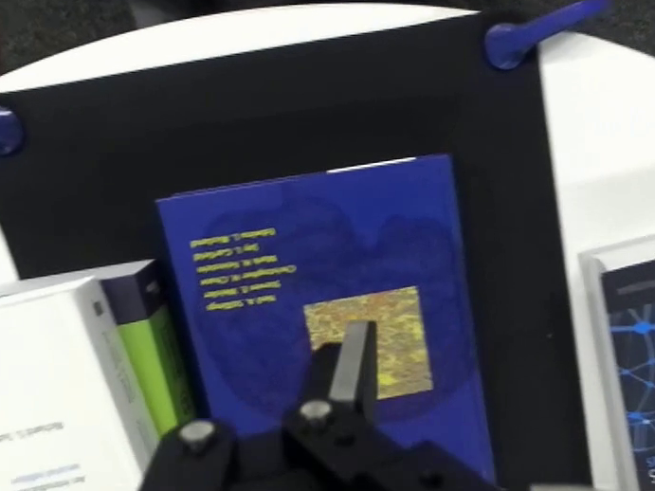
- Quick check: how far is the black mat at x=272, y=114 from the spot at pixel x=227, y=331 in cm? Leave out the unit.
= 14.4
- How far does the black mat at x=272, y=114 lie from the point of view of this shot in cm? Leave out the unit.
= 43.7
- distance camera the spot at pixel x=289, y=80
(Unit: cm) Leave out the unit.
= 43.2
- Compute the depth of the spot at pixel x=290, y=44 in camera coordinates. (Unit: cm) Leave out the unit.
= 42.8
- I need to know if the spot at pixel x=391, y=167 is closer than 57 centimeters to the camera. Return a boolean.
= true
- How much distance separates the camera from the spot at pixel x=533, y=262 in cm? Leave out the unit.
= 45.1
- How long would a straight line from the spot at pixel x=391, y=167 to the spot at pixel x=290, y=44 be in cm? Leave out the unit.
= 10.4
